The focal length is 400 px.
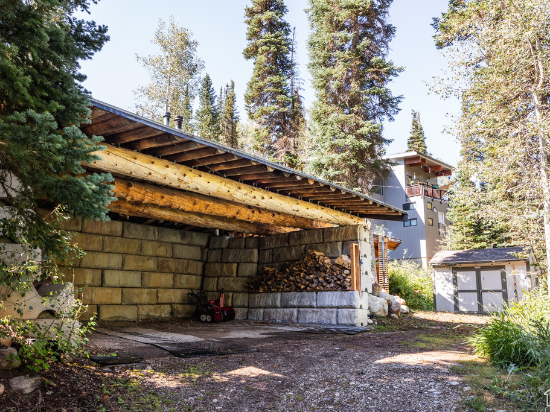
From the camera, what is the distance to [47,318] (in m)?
4.19

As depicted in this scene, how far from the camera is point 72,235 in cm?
407

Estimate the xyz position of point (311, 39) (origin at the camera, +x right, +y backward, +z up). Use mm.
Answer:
(1653, -18412, 7642)

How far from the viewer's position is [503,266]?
15.0m

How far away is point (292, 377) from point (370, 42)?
15450 mm

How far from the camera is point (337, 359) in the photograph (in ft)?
17.0

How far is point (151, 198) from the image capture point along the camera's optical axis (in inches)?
264

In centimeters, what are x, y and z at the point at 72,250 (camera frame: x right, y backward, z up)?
(-193, -376, -42)

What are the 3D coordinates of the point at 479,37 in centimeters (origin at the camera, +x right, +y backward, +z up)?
(611, -1220, 506)

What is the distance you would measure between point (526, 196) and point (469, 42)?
507 cm

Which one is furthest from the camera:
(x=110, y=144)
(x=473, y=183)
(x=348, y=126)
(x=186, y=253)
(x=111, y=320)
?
(x=348, y=126)

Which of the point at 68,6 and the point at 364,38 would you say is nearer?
the point at 68,6

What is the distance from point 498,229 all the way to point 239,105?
19236mm

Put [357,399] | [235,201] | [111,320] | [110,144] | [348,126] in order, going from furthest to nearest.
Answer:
1. [348,126]
2. [111,320]
3. [235,201]
4. [110,144]
5. [357,399]

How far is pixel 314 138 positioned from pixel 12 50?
14.0 metres

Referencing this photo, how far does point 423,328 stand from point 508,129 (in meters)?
6.26

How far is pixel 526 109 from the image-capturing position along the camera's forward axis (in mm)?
12203

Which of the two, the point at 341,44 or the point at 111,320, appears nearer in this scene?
the point at 111,320

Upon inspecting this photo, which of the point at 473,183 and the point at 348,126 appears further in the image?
the point at 348,126

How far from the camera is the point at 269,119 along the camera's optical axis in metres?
20.2

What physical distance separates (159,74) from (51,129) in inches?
910

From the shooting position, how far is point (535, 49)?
11.5 metres

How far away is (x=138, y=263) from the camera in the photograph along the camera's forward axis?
32.7 feet
